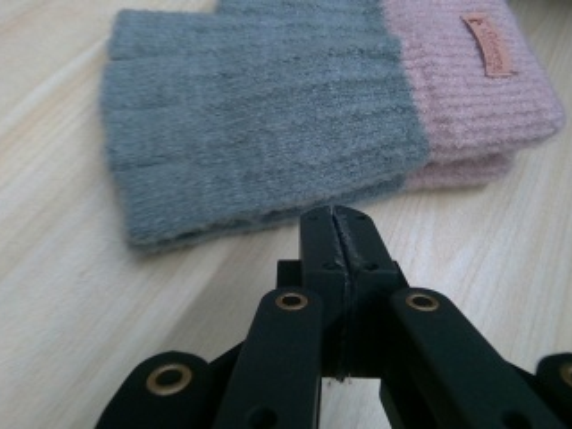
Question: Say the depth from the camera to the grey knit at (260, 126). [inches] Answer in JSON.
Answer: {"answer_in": 5.3}

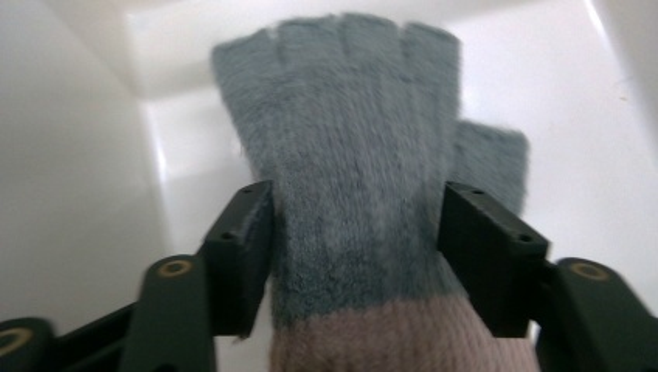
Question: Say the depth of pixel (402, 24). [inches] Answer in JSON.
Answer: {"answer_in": 6.1}

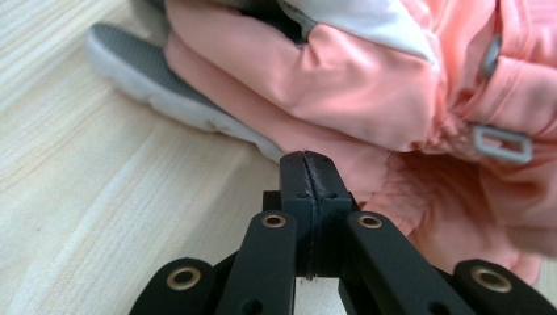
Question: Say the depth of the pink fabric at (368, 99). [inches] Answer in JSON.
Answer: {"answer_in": 4.3}

